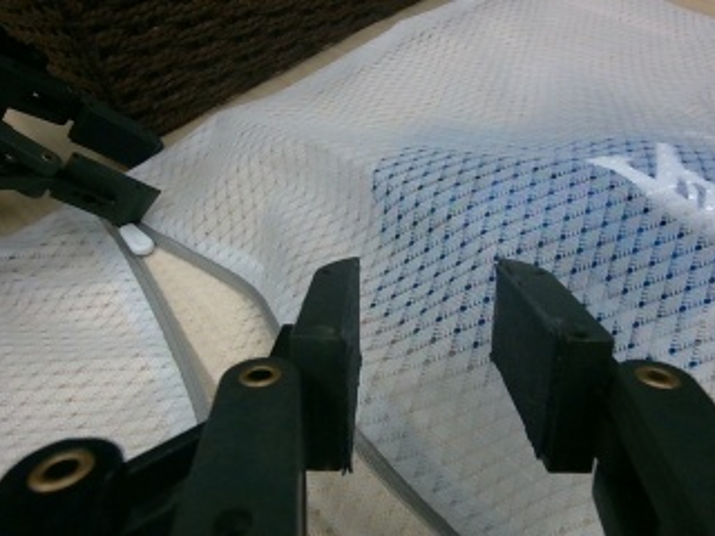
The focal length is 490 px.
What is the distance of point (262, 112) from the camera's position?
0.27 m

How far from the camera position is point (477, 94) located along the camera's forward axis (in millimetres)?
291

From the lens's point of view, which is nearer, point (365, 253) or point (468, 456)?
point (468, 456)

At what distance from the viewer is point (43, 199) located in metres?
0.27

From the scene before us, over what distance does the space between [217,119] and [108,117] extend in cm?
5.3

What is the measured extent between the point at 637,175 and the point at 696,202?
0.069ft

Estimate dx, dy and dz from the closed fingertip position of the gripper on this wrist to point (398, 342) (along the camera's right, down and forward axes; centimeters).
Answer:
(0.0, 2.2, 7.3)

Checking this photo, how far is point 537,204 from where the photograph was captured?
0.17 meters

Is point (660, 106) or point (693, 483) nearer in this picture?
point (693, 483)

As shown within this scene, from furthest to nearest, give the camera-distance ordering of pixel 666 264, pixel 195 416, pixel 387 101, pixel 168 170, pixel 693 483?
pixel 387 101 > pixel 168 170 > pixel 195 416 > pixel 666 264 > pixel 693 483

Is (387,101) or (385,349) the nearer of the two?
(385,349)

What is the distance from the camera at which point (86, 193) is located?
226 millimetres

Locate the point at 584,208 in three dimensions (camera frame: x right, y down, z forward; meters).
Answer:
(0.082, -0.021, 0.170)

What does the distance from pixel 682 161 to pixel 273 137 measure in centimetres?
17.7

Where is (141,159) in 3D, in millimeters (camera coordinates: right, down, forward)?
(-115, -58, 267)

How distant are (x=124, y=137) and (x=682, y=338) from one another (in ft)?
0.88

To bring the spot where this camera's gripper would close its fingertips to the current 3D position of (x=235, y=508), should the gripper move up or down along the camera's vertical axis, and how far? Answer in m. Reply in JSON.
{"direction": "down", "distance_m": 0.017}

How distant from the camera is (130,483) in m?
0.06

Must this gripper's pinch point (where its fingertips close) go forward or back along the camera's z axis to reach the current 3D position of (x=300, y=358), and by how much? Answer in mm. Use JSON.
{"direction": "back", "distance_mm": 37}

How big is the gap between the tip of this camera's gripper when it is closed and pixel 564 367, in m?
0.04

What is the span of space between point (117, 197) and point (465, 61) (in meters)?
0.23

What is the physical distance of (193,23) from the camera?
0.27m

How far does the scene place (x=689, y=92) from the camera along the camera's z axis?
0.933 ft

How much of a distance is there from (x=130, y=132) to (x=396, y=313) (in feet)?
0.57

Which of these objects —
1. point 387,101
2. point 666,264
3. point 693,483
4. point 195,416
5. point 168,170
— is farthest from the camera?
point 387,101

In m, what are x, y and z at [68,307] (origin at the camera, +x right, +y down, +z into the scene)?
(-0.125, 0.017, 0.218)

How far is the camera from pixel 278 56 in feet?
1.05
